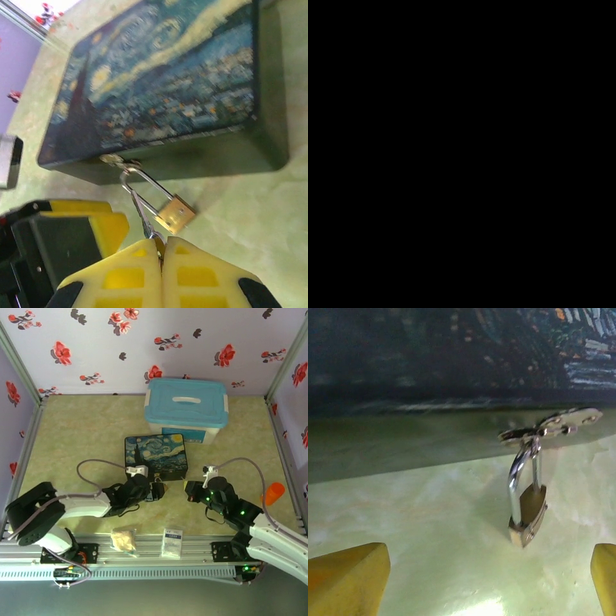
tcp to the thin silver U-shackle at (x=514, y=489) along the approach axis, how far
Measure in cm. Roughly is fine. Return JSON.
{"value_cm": 1}
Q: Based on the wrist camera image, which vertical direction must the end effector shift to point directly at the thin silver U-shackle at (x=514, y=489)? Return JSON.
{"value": "up"}
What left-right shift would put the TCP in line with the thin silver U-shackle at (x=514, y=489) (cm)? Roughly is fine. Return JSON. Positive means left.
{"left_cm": -1}
